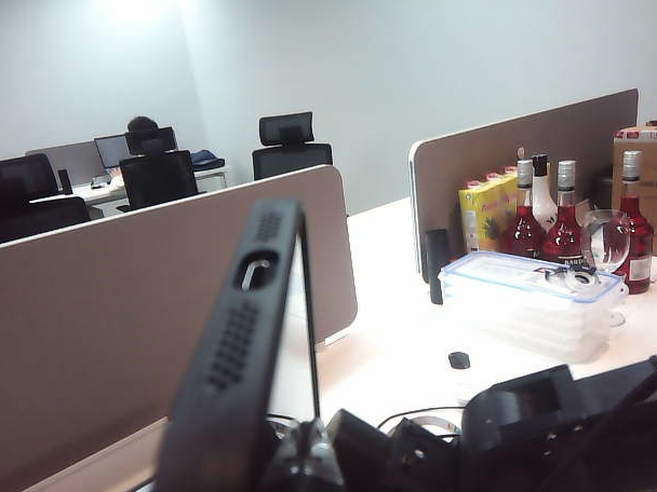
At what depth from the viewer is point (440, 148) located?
3.492 feet

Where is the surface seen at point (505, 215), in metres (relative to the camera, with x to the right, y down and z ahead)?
(0.401, -0.070, 1.114)

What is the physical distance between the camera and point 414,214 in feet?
3.48

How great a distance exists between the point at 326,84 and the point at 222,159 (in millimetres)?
1438

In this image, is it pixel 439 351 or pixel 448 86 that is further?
pixel 448 86

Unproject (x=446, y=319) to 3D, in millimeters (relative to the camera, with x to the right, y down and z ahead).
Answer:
(242, 152, 999)

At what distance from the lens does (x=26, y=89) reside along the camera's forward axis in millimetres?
4117

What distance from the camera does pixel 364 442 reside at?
0.26 m

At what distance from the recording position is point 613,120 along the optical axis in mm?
1607

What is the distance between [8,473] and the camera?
2.026 feet

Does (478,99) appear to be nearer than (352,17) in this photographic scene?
Yes

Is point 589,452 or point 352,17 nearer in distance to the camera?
point 589,452

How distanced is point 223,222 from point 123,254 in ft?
0.51

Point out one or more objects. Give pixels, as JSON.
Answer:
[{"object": "black phone", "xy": [238, 347]}]

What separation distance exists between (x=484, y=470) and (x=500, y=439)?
1.7 cm

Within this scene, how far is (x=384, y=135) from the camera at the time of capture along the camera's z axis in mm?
3194

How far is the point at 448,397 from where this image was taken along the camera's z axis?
75.5 cm

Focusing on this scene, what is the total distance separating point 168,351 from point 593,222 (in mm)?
814
